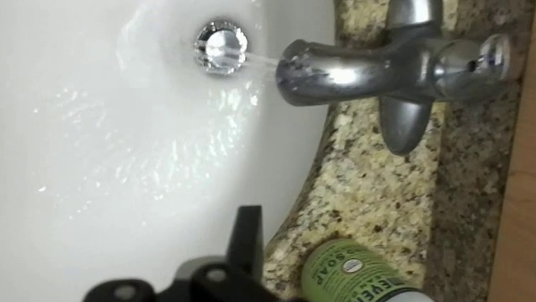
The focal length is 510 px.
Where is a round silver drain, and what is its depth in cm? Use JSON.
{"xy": [220, 43], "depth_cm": 51.3}
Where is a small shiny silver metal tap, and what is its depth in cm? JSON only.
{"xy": [426, 68], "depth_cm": 36.6}
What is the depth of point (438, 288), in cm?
49.9
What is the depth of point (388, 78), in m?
0.340
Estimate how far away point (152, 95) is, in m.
0.488
